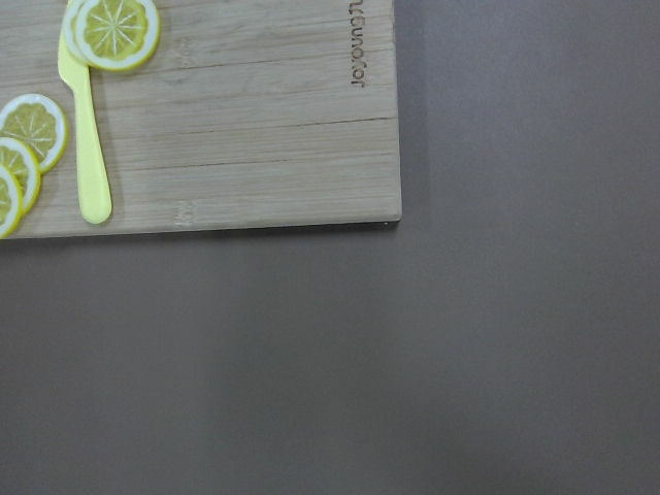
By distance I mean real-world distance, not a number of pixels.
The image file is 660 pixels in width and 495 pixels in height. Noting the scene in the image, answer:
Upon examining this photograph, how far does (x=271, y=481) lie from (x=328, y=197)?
7.54 inches

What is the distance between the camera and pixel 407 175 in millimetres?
315

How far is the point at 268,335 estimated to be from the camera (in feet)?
1.059

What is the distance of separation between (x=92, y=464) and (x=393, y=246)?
0.857 feet

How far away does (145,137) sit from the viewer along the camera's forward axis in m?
0.325

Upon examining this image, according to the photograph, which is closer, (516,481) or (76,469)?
(516,481)

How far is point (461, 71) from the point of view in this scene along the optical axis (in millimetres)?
314

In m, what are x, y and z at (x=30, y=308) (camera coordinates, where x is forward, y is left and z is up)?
(0.350, 0.221, -0.046)

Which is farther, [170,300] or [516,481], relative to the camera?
[170,300]

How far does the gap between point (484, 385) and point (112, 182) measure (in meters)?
0.280

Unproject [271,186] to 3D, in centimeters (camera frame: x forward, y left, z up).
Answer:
(31.1, 3.9, 3.9)

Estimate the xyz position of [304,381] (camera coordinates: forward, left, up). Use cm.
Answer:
(31.8, 1.8, -9.0)

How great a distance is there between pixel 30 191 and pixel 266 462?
245mm

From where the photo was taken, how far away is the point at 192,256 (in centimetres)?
33.4

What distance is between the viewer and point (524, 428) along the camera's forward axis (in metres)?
0.296

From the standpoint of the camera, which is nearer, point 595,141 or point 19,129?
point 595,141

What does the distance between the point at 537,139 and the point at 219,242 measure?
22.1 cm

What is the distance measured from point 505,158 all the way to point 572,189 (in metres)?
0.045

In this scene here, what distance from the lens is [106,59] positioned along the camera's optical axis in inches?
12.64

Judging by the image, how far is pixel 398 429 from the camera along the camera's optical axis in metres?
0.307

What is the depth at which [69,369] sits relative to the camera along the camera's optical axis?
34.3 cm
